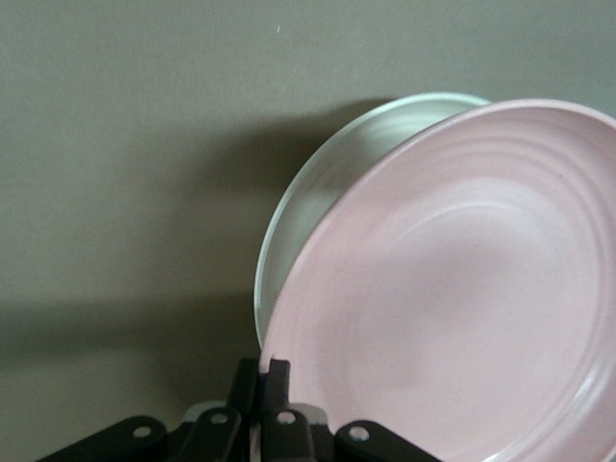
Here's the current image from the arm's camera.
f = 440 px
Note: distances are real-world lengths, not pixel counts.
### How far off is the point at (393, 422) from the point at (69, 195)?
~17.1 cm

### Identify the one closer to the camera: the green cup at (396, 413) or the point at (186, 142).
No green cup in this image

### Locate a pink plate with one point.
(469, 299)

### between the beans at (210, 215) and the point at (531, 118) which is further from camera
Can't see any beans

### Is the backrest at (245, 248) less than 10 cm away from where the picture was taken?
Can't see any backrest

